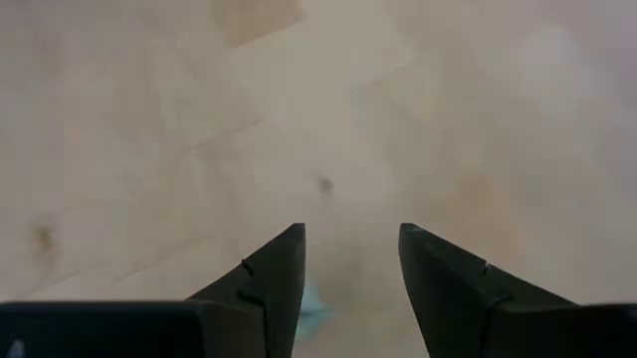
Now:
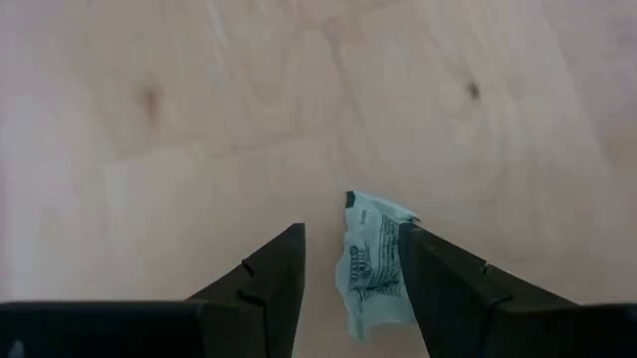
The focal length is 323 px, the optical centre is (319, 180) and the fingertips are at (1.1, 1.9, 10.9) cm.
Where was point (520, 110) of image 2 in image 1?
[358, 192]
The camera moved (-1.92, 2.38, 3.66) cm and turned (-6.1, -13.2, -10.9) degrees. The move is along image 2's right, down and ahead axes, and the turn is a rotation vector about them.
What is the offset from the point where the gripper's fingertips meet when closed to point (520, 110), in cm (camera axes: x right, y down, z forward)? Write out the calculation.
Match in image 1: (358, 192)
Lens distortion: small
Corrected for the turn = (358, 192) rotated by (6.1, 13.2, 10.9) degrees = (437, 172)
Shift in x = 437 - 520 = -83 px
Pixels from centre = 437 - 319 = 118 px
Depth = (focal length * move right - pixels from centre * move ahead) / shift = (323 * (-1.92) - 118 * 3.66) / (-83) = (-620.16 - 431.88) / (-83) = -1052.04 / (-83) = 12.7 cm
Right of the camera = (x - centre x) * depth / focal length = (520 - 319) * 12.7 / 323 = 7.9 cm
Down from the camera = (y - centre y) * depth / focal length = (110 - 180) * 12.7 / 323 = -2.8 cm
From the fingertips = (right, down, depth) - fingertips = (7.9, -2.8, 12.7) - (1.1, 1.9, 10.9) = (6.8, -4.7, 1.8) cm
Between the fingers? no
